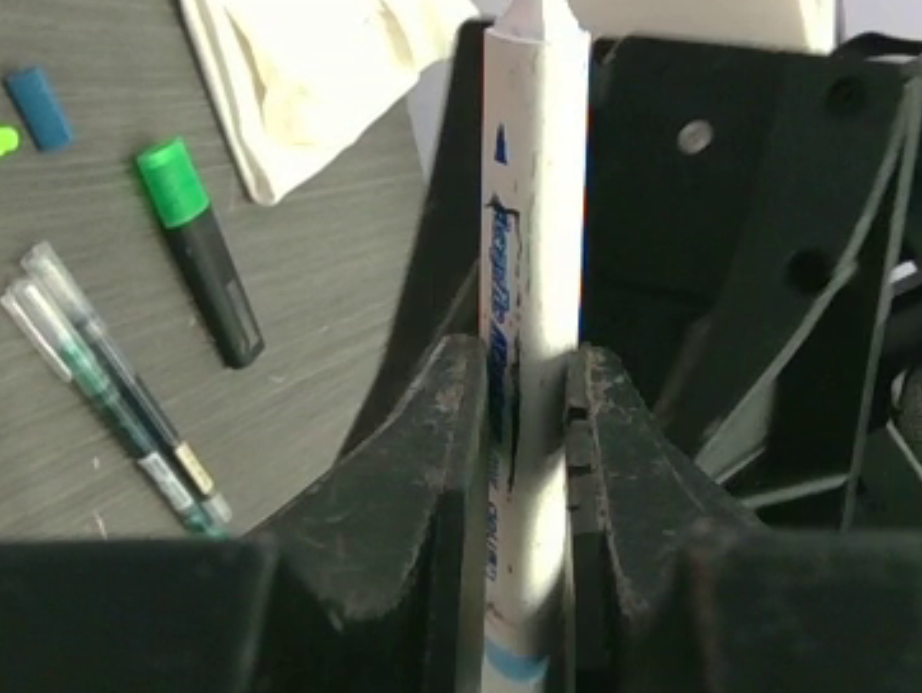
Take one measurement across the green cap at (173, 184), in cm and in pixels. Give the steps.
True span ≈ 3.4 cm
Edge pixels: (158, 145), (188, 221)
Span in pixels = √((188 - 158)² + (221 - 145)²) = 82 px
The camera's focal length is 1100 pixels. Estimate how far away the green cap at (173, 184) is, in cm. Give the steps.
Depth = focal length · true span / span in pixels = 1100 · 3.4 / 82 = 45.6 cm
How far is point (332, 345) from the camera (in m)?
0.59
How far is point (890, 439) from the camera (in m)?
0.27
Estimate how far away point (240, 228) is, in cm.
53.2
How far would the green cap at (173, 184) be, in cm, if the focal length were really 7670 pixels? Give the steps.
Depth = focal length · true span / span in pixels = 7670 · 3.4 / 82 = 318.0 cm
